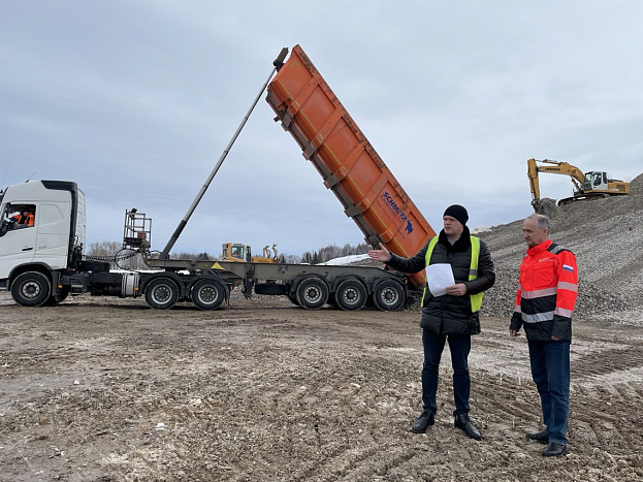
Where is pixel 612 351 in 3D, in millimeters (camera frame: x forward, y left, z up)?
(7699, -4729, -1794)

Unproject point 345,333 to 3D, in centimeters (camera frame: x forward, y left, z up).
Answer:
(845, -42, -166)

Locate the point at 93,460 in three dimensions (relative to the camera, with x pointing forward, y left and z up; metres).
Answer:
(2.90, 1.40, -1.35)

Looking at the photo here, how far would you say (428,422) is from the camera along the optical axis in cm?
358

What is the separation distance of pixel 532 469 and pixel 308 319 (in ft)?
24.8

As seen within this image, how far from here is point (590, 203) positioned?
29931 millimetres

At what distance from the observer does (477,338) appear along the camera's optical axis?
28.2ft

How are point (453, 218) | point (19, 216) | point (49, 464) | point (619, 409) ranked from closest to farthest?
point (49, 464) → point (453, 218) → point (619, 409) → point (19, 216)

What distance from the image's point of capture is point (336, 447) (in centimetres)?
325

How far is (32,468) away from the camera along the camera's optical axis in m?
2.80

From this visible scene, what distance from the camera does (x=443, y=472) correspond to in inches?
116

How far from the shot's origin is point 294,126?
10912mm

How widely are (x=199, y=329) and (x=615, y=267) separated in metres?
16.4

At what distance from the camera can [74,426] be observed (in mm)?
3385

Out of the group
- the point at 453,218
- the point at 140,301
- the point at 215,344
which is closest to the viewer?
the point at 453,218

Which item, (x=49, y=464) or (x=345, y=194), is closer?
(x=49, y=464)

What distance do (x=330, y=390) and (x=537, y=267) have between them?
86.0 inches

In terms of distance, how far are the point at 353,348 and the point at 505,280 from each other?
9205 millimetres

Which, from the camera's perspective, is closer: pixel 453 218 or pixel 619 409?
pixel 453 218

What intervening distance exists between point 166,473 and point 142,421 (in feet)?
2.76

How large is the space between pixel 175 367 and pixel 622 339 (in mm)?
8469

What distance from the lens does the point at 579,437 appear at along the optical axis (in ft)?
11.8

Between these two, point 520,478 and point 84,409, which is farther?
point 84,409
